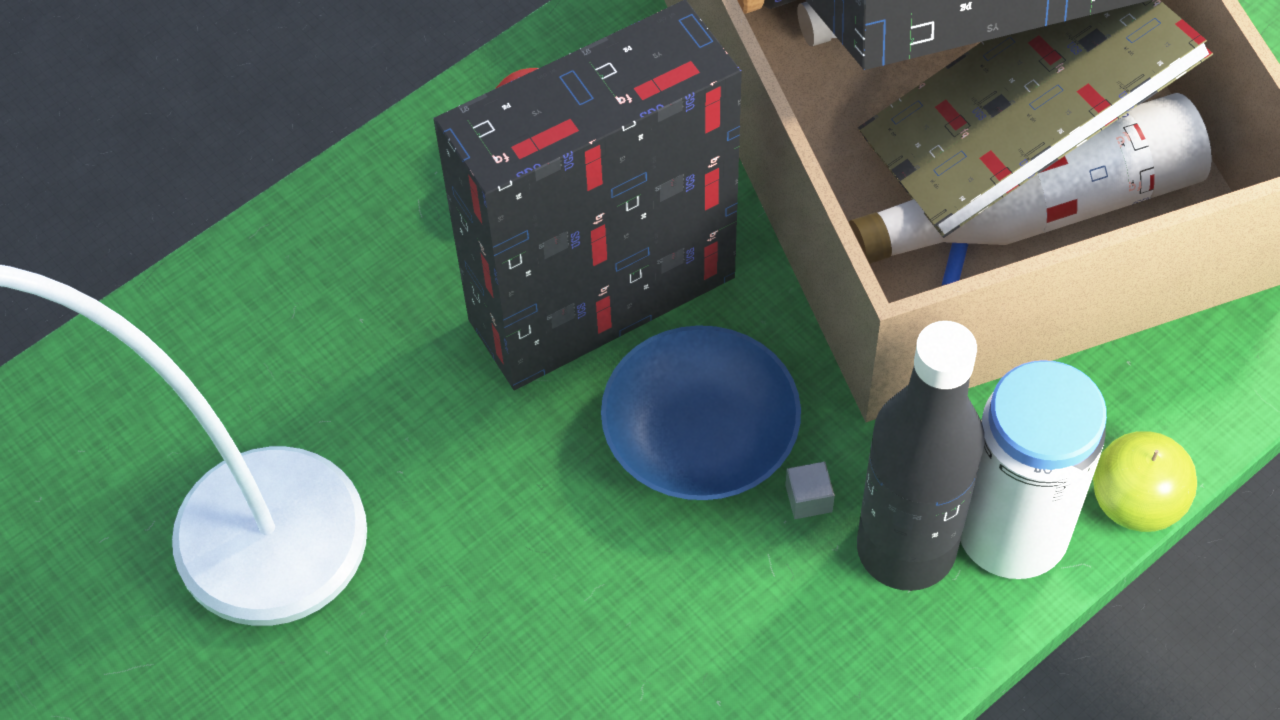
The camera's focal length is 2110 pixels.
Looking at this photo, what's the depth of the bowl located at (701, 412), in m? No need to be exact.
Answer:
1.3 metres
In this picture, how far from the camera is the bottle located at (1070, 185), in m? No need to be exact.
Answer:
1.3 metres
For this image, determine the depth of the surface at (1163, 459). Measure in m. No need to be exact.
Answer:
1.2 metres
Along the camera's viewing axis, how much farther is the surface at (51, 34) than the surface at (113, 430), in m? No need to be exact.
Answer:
1.0 metres
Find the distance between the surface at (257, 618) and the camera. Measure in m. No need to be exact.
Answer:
1.2 metres
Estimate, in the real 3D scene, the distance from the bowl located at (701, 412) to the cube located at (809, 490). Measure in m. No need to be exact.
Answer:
0.1 metres
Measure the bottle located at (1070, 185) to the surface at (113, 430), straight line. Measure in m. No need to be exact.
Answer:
0.6 metres
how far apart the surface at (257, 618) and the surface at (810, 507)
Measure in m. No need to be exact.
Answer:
0.3 metres
